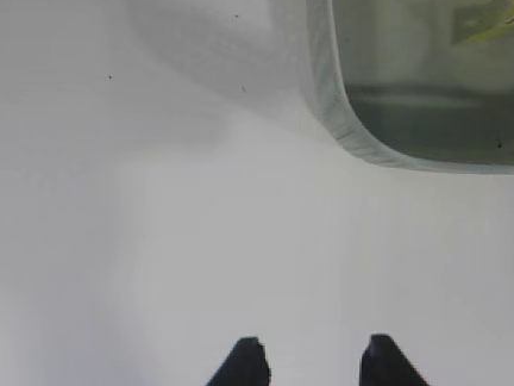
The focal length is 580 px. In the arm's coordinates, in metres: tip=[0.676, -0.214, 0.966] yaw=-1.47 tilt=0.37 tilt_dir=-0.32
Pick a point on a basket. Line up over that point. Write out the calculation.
Basket: pixel (332, 98)
Spot straight below the gripper: (250, 250)
Gap right in the picture ≈ 0.029 m
Gap up in the picture ≈ 0.067 m
Picture right, in the arm's axes = (cos(yaw), sin(yaw)) = (cos(-1.47), sin(-1.47)) = (0.101, -0.995)
Picture up, in the arm's axes = (-sin(yaw), cos(yaw)) = (0.995, 0.101)
Move = gap right × picture right + gap up × picture up = 0.029 × (0.101, -0.995) + 0.067 × (0.995, 0.101) = (0.070, -0.022) m
Target = tip + move = (0.676, -0.214) + (0.070, -0.022) = (0.746, -0.236) m
Distance to move = √(0.070² + (-0.022)²) = 0.073 m
Lined up before the move (within 0.02 m)? 0.073 ≥ 0.02, so no
